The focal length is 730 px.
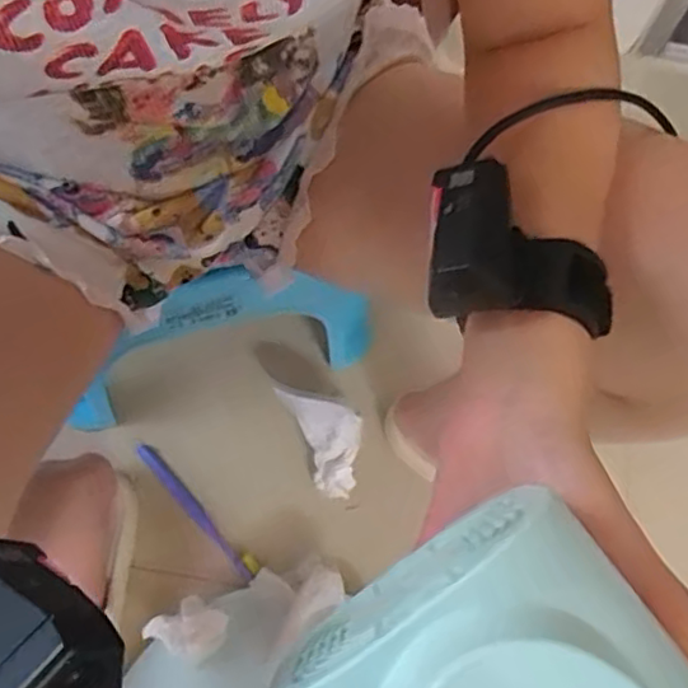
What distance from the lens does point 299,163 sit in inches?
18.80

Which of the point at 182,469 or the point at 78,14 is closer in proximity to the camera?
the point at 78,14

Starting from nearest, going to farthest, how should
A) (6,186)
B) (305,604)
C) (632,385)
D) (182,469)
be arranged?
(632,385) < (6,186) < (305,604) < (182,469)

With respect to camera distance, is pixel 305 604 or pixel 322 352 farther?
pixel 322 352

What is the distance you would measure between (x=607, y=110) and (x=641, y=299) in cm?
9.6

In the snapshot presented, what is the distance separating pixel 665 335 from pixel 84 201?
33.8 centimetres

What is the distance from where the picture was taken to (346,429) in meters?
0.737

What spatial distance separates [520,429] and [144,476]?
0.535 metres

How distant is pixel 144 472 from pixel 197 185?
1.259ft

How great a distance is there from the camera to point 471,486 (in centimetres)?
29.4

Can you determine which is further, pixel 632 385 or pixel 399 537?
pixel 399 537

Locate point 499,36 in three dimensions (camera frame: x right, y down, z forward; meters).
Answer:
(0.079, -0.157, 0.372)

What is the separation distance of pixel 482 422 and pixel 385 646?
0.133 metres

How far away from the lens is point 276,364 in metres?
0.812

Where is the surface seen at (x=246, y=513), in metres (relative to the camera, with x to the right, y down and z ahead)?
(-0.100, 0.172, 0.740)

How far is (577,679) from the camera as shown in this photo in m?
0.156

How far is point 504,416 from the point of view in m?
0.288

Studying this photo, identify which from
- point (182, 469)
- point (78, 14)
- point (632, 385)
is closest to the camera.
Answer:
point (78, 14)

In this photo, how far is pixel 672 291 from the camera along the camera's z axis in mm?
347

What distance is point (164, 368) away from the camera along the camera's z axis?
0.789 metres

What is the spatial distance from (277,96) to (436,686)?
345 millimetres

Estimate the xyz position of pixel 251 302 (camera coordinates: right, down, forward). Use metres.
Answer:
(-0.081, -0.036, 0.633)

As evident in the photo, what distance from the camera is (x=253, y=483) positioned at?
2.481ft
